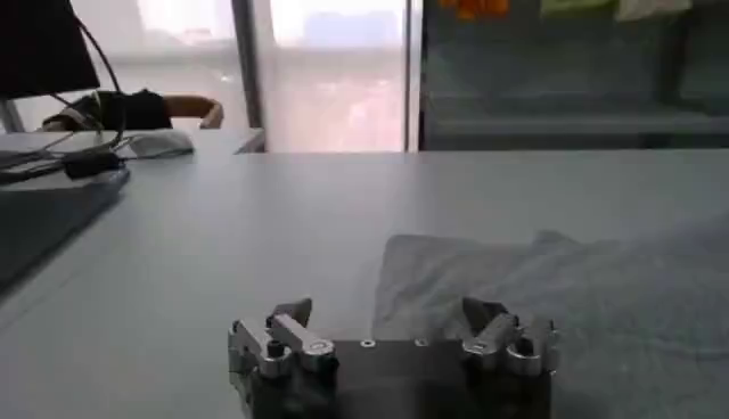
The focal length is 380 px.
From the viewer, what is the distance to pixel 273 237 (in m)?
0.361

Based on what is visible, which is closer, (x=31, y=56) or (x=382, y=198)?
(x=382, y=198)

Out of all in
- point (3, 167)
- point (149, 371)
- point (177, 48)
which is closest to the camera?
point (149, 371)

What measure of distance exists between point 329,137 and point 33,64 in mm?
1171

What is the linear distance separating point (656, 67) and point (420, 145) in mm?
1033

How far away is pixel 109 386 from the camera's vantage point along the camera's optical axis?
20.6 cm

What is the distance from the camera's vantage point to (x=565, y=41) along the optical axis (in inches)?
53.13

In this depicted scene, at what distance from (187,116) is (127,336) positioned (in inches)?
62.47

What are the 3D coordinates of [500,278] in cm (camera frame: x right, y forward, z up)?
(10.4, 28.8, -4.9)

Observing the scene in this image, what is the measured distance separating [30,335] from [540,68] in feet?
5.140

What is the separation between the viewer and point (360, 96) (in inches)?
65.48

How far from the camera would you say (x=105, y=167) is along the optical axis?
53.2 cm

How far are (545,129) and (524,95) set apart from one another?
40.2 cm

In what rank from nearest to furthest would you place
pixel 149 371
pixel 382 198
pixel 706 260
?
pixel 149 371
pixel 706 260
pixel 382 198

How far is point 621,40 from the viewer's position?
4.398ft

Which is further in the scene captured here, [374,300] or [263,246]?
[263,246]

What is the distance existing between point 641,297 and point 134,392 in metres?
0.324

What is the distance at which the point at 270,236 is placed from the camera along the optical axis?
364 mm

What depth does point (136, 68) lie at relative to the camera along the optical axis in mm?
1716

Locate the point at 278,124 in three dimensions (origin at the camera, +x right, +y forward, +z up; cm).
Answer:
(-40.9, 176.0, 42.0)

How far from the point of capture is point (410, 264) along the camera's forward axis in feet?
1.021

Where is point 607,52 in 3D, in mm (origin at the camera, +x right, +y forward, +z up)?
(882, 1358, 588)

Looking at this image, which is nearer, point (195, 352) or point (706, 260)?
point (195, 352)
